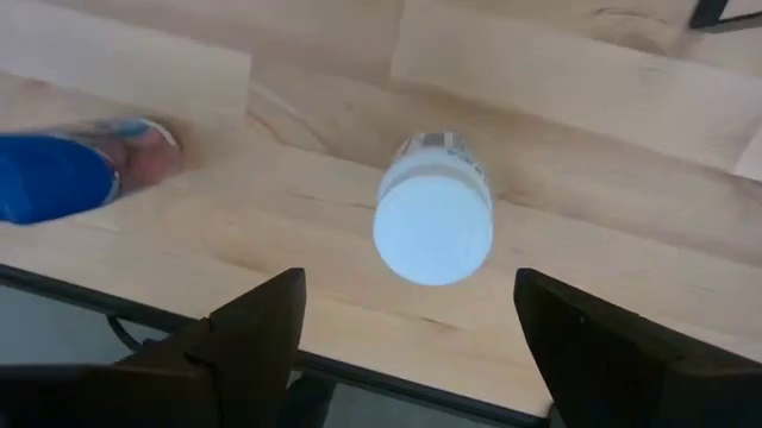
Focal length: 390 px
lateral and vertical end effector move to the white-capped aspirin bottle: 1 cm right, 0 cm up
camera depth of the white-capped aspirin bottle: 14 cm
